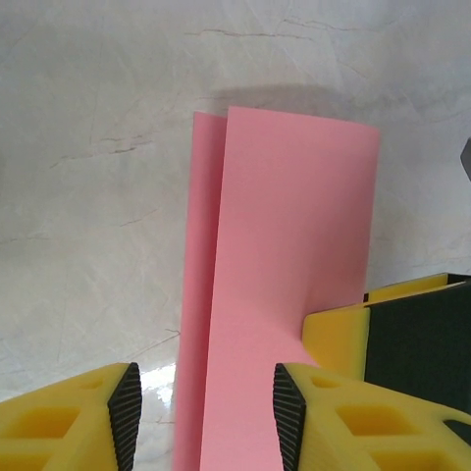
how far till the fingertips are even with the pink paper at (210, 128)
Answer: 3.9 inches
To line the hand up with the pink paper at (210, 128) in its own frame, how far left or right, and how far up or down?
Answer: 0.1 inches right / 1.7 inches up
